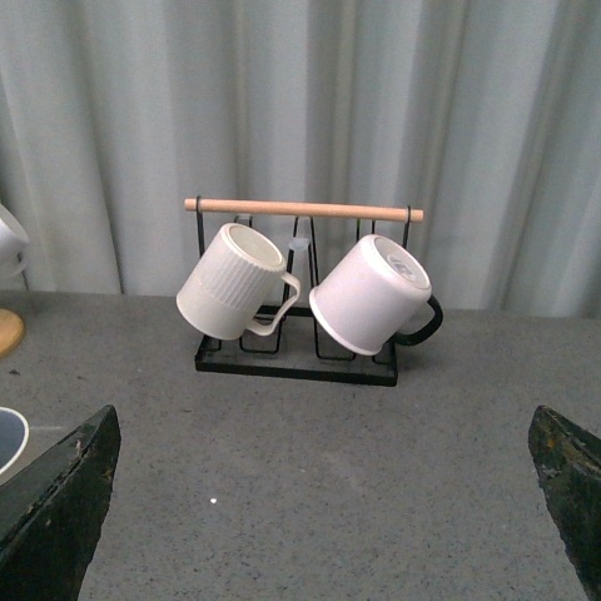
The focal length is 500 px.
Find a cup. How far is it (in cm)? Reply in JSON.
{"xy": [220, 297], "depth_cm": 48.9}
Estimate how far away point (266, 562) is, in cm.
36.7
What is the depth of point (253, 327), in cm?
53.4
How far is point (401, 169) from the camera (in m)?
0.60
